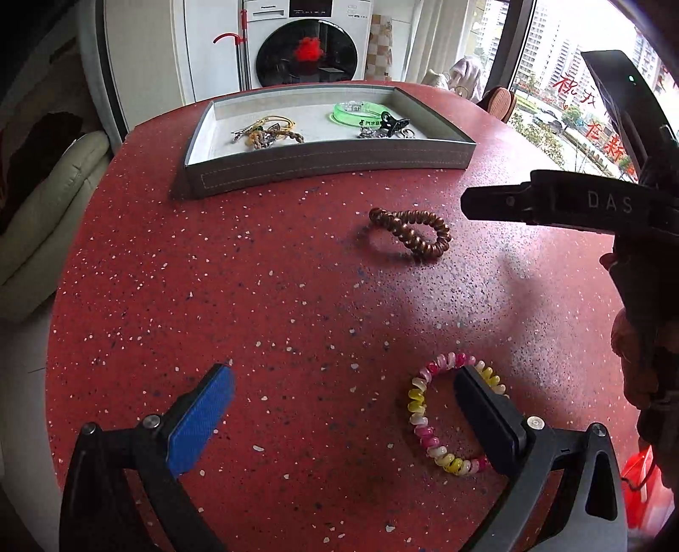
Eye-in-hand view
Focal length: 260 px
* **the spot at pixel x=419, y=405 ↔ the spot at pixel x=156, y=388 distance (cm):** 14.8
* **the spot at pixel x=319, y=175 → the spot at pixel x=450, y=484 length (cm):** 25.2
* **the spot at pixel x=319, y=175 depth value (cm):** 22.1
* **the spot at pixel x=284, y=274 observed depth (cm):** 16.4
